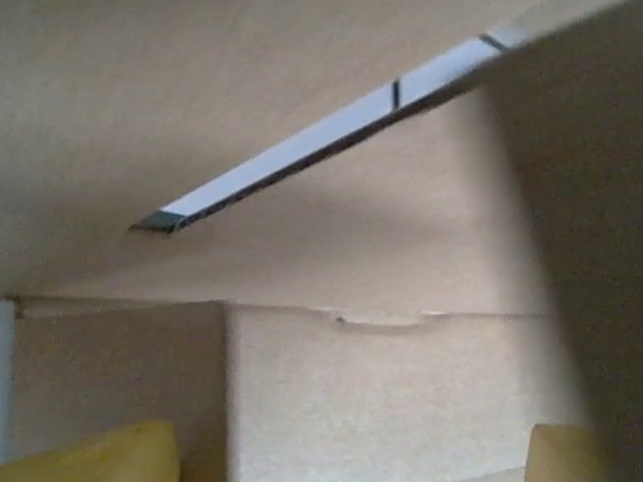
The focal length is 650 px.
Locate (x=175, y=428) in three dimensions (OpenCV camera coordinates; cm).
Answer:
(-2.3, 2.9, 10.4)

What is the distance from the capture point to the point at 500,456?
0.211 metres

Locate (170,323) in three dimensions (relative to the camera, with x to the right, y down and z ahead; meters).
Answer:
(-0.025, 0.014, 0.110)

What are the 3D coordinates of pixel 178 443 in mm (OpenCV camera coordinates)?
(-22, 31, 101)

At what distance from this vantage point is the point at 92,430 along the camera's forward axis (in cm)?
11.1

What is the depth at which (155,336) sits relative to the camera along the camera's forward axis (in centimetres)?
11.1

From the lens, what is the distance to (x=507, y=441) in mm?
215

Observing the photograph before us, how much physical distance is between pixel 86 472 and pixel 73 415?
0.132ft

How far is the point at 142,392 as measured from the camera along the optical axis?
0.109m

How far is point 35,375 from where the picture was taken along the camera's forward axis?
0.394 feet

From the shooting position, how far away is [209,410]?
0.335 feet

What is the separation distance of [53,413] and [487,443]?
14.0cm

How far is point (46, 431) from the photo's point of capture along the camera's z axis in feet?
0.380

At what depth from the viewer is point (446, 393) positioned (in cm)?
19.7
